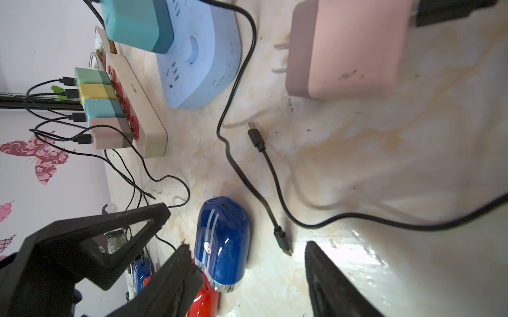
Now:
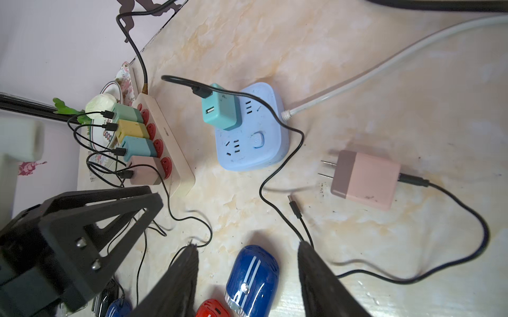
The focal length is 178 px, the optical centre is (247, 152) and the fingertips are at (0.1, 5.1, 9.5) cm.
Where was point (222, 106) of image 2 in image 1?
[124, 8]
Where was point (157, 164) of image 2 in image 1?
[122, 124]
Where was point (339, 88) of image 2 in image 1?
out of view
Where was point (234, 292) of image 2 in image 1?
[199, 251]
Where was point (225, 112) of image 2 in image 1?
[132, 15]
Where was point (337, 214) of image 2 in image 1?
[314, 133]
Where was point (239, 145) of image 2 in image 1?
[176, 69]
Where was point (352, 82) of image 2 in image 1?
out of view
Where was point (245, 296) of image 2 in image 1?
[208, 256]
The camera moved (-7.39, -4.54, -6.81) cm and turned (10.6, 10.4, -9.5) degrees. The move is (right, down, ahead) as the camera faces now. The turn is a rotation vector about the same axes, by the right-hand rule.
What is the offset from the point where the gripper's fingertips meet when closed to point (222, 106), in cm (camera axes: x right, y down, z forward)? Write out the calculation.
In image 1: (124, 8)
Lens distortion: small
Without the rotation = (124, 8) rotated by (-10.6, -10.4, 9.5) degrees = (116, 22)
Disparity in x = 116 - 222 = -106 px
Pixels from centre = 116 - 247 = -131 px
Depth = (focal length * move right - pixels from centre * move ahead) / disparity = (178 * (-7.39) - (-131) * (-6.81)) / (-106) = (-1315.42 - 892.11) / (-106) = -2207.53 / (-106) = 20.8 cm
Right of the camera: about -2.9 cm
Down from the camera: about -5.0 cm
Offset = (right, down, depth) - fingertips = (-2.9, -5.0, 20.8) - (0.1, 5.1, 9.5) = (-3.0, -10.1, 11.3) cm
If I closed now, would that point be between the fingertips? no
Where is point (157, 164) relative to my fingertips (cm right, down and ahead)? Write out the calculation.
In image 1: (122, 124)
Lens distortion: small
Without the rotation = (122, 124) rotated by (-10.6, -10.4, 9.5) degrees = (75, 129)
Disparity in x = 75 - 157 = -82 px
Pixels from centre = 75 - 247 = -172 px
Depth = (focal length * move right - pixels from centre * move ahead) / disparity = (178 * (-7.39) - (-172) * (-6.81)) / (-82) = (-1315.42 - 1171.32) / (-82) = -2486.74 / (-82) = 30.3 cm
Right of the camera: about -15.2 cm
Down from the camera: about 1.9 cm
Offset = (right, down, depth) - fingertips = (-15.2, 1.9, 30.3) - (0.1, 5.1, 9.5) = (-15.3, -3.2, 20.8) cm
If I closed now, would that point be between the fingertips? no
